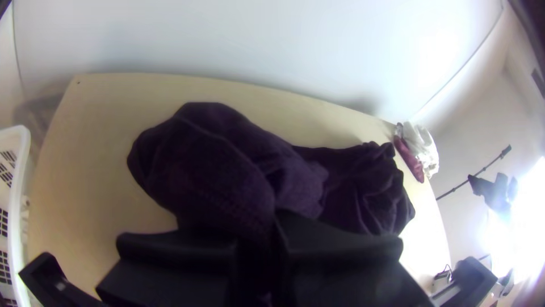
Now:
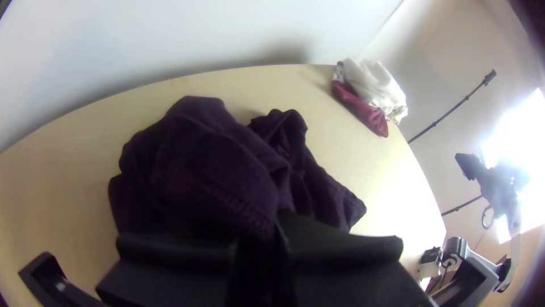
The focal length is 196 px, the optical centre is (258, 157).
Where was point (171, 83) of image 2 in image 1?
[312, 101]
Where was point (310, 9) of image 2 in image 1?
[389, 78]
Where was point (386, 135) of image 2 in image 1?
[422, 181]
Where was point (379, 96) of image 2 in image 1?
[422, 153]
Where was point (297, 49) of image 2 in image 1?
[370, 105]
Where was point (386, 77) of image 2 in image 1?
[429, 140]
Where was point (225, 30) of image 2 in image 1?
[338, 77]
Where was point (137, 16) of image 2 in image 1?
[298, 41]
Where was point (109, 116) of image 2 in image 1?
[276, 102]
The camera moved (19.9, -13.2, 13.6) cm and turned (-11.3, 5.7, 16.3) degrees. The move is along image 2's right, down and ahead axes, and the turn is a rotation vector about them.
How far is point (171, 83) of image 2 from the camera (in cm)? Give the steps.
Match in image 1: (312, 101)
Lens distortion: too large to triangulate
Depth ≈ 32.1 cm
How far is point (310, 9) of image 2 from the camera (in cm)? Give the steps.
Match in image 1: (389, 78)
Lens distortion: too large to triangulate
Depth ≈ 45.5 cm
